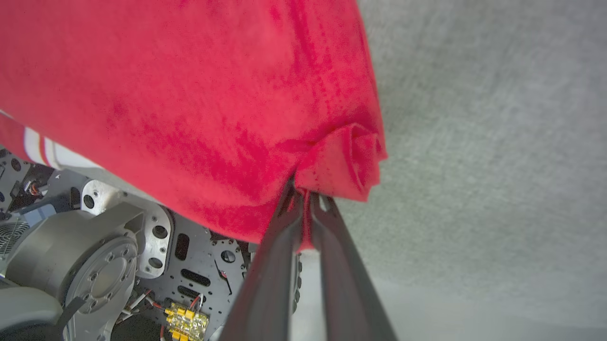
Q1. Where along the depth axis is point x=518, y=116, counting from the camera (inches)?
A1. Approximately 3.6 in.

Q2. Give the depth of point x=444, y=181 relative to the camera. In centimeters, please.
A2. Estimated at 10.5 cm.

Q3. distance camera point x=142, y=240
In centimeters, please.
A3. That's 39.2 cm.

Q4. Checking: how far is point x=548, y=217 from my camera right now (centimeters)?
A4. Roughly 10.2 cm from the viewpoint.

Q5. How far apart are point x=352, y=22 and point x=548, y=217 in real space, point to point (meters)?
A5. roughly 0.125 m

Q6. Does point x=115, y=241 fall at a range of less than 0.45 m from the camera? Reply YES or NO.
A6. YES

